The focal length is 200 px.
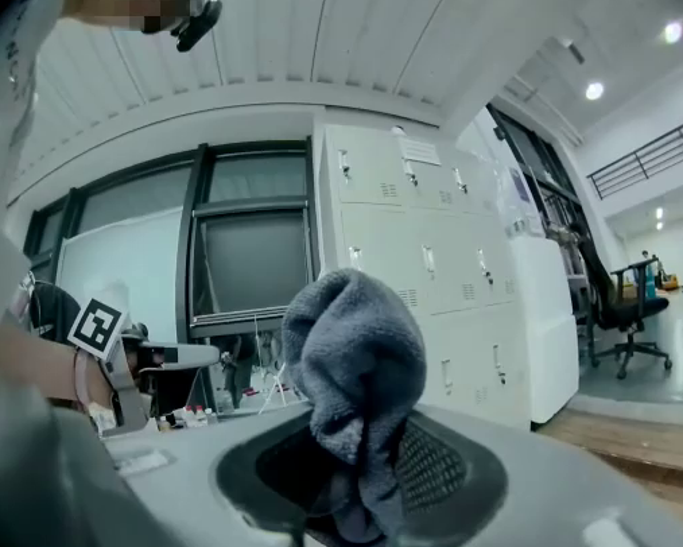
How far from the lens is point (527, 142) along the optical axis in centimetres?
297.4

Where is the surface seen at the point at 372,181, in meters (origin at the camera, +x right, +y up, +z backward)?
(0.122, 0.386, -0.814)

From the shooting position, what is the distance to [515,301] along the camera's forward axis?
0.80m

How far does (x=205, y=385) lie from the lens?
1209mm

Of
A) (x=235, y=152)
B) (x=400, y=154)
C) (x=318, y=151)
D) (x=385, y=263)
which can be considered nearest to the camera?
(x=385, y=263)

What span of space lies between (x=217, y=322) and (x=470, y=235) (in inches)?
60.66

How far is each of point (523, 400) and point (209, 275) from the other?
6.920 feet

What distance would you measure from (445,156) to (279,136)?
1.44 meters

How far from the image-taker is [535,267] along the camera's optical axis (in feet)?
2.67

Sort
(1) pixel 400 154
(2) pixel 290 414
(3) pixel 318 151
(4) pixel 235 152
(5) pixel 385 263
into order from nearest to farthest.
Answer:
(2) pixel 290 414 → (5) pixel 385 263 → (1) pixel 400 154 → (3) pixel 318 151 → (4) pixel 235 152

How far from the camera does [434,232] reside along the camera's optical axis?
801 millimetres

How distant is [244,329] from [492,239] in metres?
1.53

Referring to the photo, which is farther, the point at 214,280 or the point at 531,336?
the point at 214,280

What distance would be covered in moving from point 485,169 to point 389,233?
2.940 feet

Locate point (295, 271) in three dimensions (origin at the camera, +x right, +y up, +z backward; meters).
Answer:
(-0.328, 0.017, -1.456)

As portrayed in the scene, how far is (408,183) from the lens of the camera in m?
0.85

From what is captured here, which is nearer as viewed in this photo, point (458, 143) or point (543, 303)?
point (543, 303)

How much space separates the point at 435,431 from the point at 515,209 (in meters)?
1.48

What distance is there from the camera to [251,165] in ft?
5.74

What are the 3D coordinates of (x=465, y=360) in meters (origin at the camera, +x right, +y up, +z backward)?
(0.490, -0.340, -0.671)

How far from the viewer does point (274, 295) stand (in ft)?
4.56

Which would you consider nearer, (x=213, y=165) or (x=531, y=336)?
(x=531, y=336)

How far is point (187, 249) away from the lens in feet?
4.20
